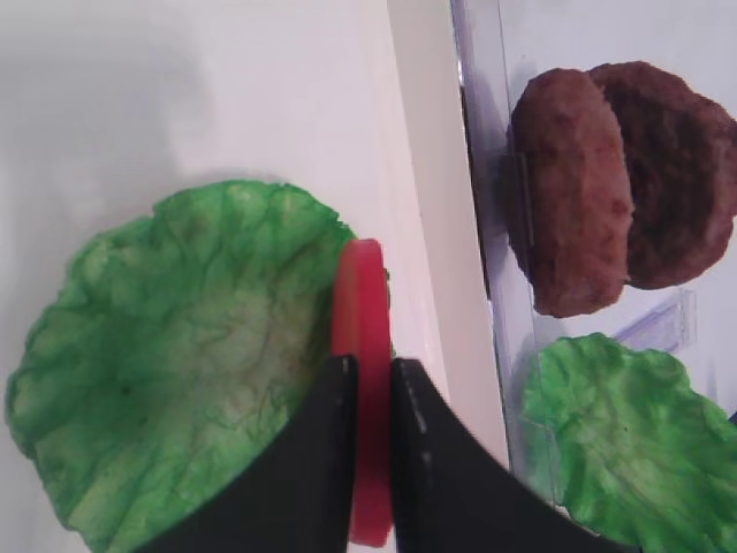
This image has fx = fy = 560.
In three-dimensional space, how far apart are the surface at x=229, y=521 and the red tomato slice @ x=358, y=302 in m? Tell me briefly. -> I'd say 0.063 m.
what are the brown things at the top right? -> toy burger patties, by the look of them
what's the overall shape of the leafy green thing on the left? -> roughly round
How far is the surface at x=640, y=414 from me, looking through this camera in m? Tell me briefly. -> Estimated at 0.250 m.
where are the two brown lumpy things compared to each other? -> side by side, touching
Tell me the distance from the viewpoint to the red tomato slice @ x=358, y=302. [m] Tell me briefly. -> The red tomato slice @ x=358, y=302 sits about 0.122 m away.
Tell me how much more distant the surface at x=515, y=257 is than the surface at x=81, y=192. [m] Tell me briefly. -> Roughly 0.093 m.
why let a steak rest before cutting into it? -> so it keeps its juices
